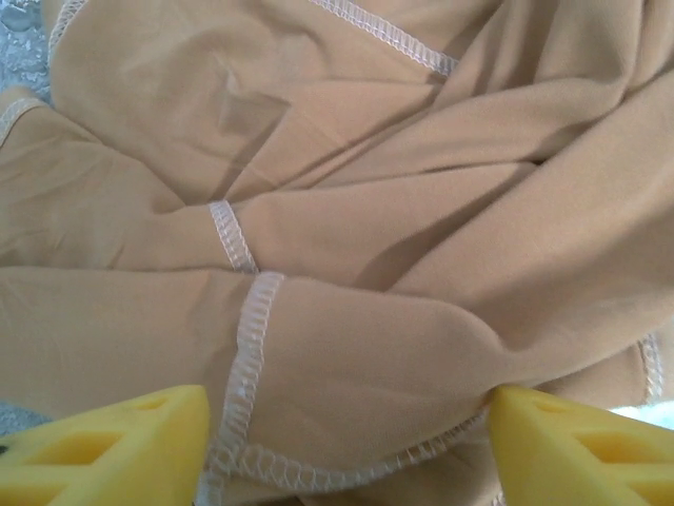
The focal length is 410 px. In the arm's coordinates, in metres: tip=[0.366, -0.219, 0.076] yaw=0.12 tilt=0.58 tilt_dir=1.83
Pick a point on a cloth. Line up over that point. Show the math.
Cloth: at (342, 215)
Where the gripper would land: (350, 402)
Offset right in the picture ≈ -0.004 m
Offset up in the picture ≈ 0.050 m
Picture right, in the arm's axes = (cos(yaw), sin(yaw)) = (cos(0.12), sin(0.12)) = (0.993, 0.120)
Picture up, in the arm's axes = (-sin(yaw), cos(yaw)) = (-0.120, 0.993)
Move = offset right × picture right + offset up × picture up = -0.004 × (0.993, 0.120) + 0.050 × (-0.120, 0.993) = (-0.010, 0.049) m
New position = tip + move = (0.366, -0.219) + (-0.010, 0.049) = (0.356, -0.170) m
Length of the move = √((-0.010)² + 0.049²) = 0.050 m
Already lined up (within 0.02 m)? 0.050 ≥ 0.02, so no
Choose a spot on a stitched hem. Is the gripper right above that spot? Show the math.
Stitched hem: at (242, 264)
Where the gripper would land: (350, 402)
Offset right in the picture ≈ -0.037 m
Offset up in the picture ≈ 0.037 m
Picture right, in the arm's axes = (cos(yaw), sin(yaw)) = (cos(0.12), sin(0.12)) = (0.993, 0.120)
Picture up, in the arm's axes = (-sin(yaw), cos(yaw)) = (-0.120, 0.993)
Move = offset right × picture right + offset up × picture up = -0.037 × (0.993, 0.120) + 0.037 × (-0.120, 0.993) = (-0.041, 0.032) m
New position = tip + move = (0.366, -0.219) + (-0.041, 0.032) = (0.325, -0.187) m
Length of the move = √((-0.041)² + 0.032²) = 0.052 m
Lined up (within 0.02 m)? 0.052 ≥ 0.02, so no
